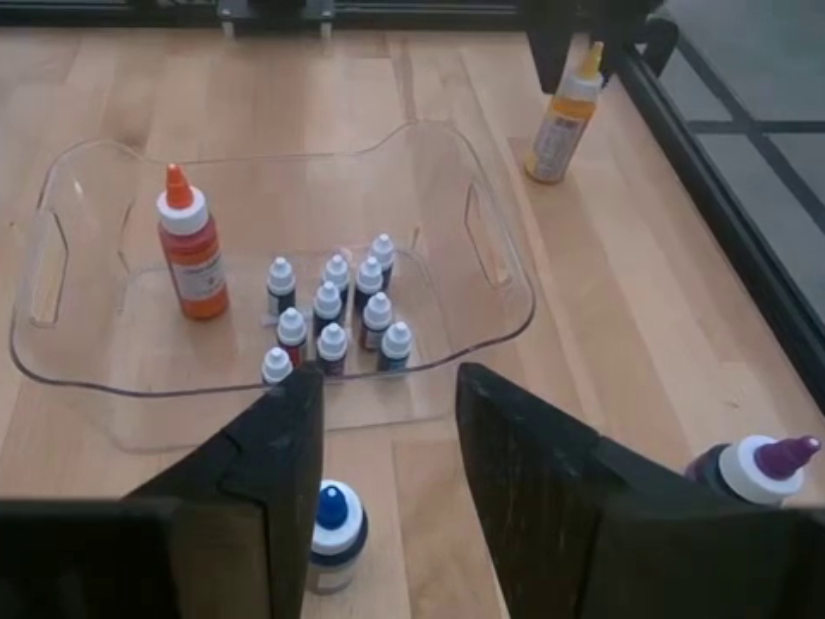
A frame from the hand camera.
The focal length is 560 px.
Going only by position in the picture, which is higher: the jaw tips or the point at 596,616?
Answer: the jaw tips
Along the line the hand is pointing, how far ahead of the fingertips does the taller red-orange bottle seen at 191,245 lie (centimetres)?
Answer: 22.7 centimetres
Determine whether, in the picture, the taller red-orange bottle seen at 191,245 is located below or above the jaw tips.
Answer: above
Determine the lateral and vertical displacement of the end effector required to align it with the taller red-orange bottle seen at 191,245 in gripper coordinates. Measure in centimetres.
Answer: left 9.5 centimetres and down 2.4 centimetres
